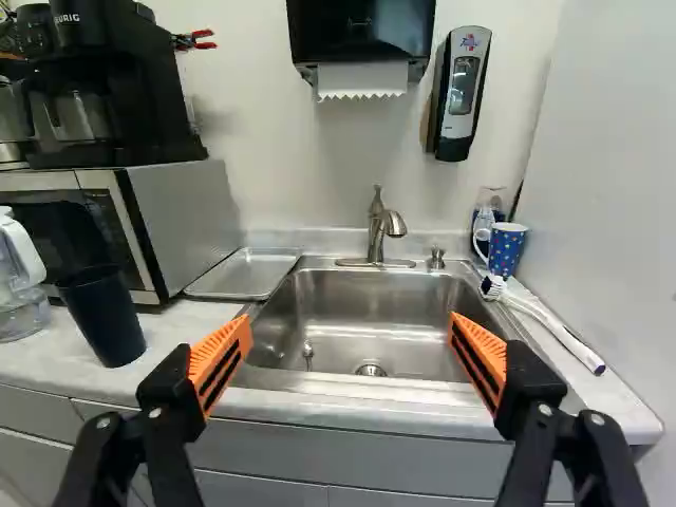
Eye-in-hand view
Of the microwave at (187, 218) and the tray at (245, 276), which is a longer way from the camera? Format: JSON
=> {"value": "tray"}
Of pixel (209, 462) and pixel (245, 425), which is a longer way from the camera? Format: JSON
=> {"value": "pixel (209, 462)"}
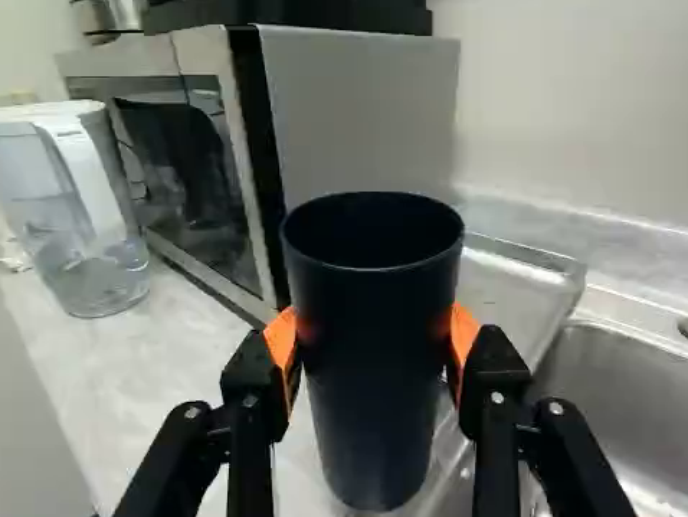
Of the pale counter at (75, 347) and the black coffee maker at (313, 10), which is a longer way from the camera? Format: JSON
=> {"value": "pale counter"}
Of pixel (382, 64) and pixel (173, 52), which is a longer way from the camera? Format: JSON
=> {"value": "pixel (382, 64)"}
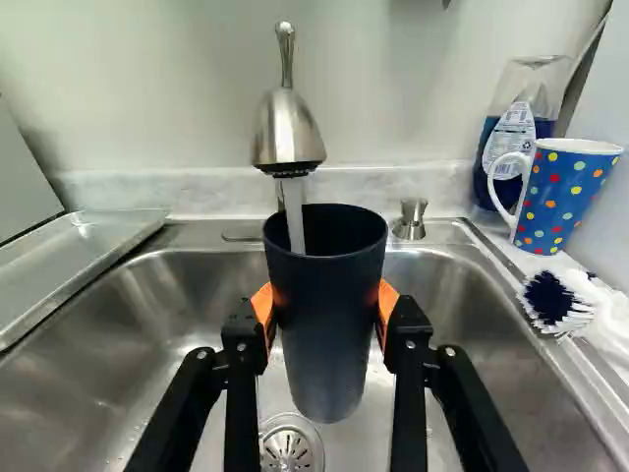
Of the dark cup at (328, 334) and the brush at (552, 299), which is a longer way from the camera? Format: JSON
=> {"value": "brush"}
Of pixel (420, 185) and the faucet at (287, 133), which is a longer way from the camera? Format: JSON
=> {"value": "pixel (420, 185)"}
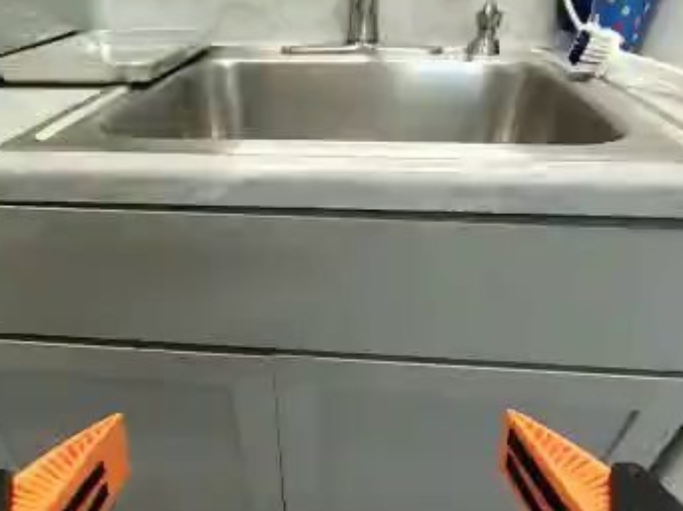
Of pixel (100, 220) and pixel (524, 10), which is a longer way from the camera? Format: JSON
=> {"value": "pixel (524, 10)"}
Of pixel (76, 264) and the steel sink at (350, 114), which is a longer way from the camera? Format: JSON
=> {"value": "steel sink at (350, 114)"}
